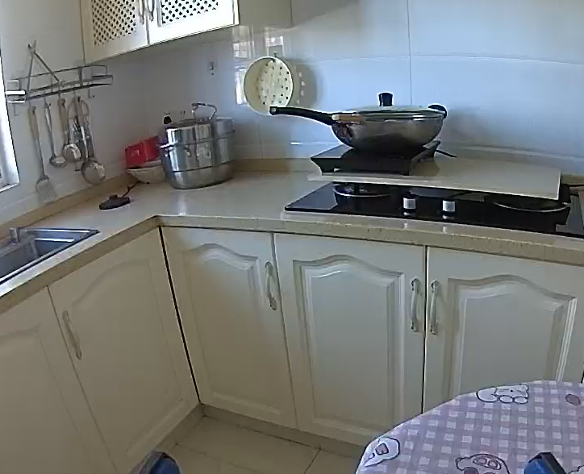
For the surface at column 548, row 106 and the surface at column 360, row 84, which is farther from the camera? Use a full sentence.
For the surface at column 548, row 106 versus the surface at column 360, row 84, the deeper object is the surface at column 360, row 84.

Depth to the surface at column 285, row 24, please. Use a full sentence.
Measured from the camera, the surface at column 285, row 24 is 1.66 m away.

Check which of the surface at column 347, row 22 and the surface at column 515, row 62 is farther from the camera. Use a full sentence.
Measured from the camera, the farther of the surface at column 347, row 22 and the surface at column 515, row 62 is the surface at column 347, row 22.

